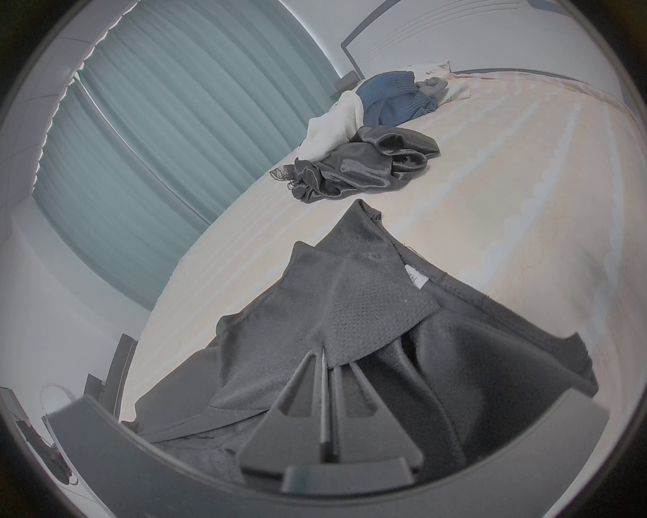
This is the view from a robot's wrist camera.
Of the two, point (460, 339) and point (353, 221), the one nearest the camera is point (460, 339).
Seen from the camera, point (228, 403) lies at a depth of 0.098 m.
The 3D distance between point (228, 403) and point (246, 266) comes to 0.211 m.
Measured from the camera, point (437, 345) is 0.068 m away.
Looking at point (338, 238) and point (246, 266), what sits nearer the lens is point (338, 238).
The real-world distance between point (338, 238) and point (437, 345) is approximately 0.113 m.
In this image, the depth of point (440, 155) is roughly 0.169 m.
